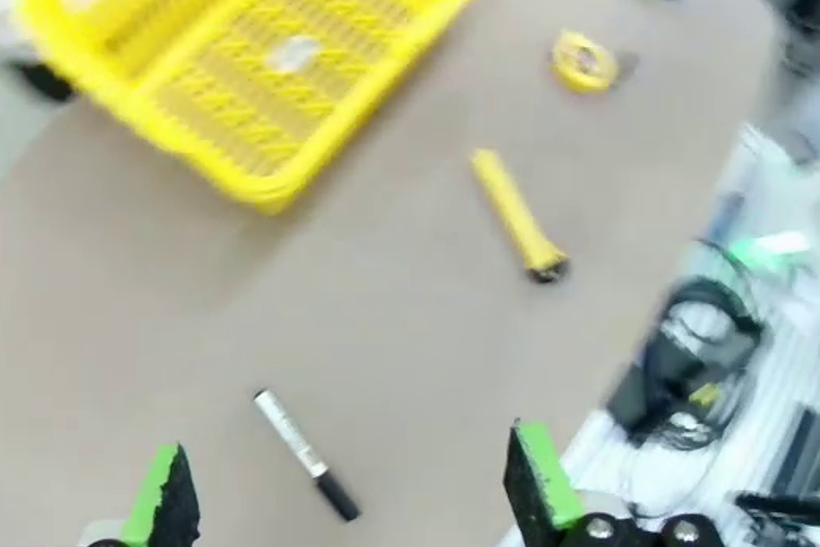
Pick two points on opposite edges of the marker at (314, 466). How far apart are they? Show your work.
Real size ≈ 13.7 cm
Opposite edges: (260, 393), (354, 520)
Size in pixels = √((354 − 260)² + (520 − 393)²) = 158 px
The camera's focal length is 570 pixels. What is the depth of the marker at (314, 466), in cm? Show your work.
Distance = focal length × real size / size in pixels = 570 × 13.7 / 158 = 49.4 cm
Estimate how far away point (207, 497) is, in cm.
46.3
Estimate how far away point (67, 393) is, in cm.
47.1
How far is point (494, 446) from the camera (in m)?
0.486
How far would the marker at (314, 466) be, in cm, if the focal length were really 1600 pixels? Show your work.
Distance = focal length × real size / size in pixels = 1600 × 13.7 / 158 = 138.7 cm
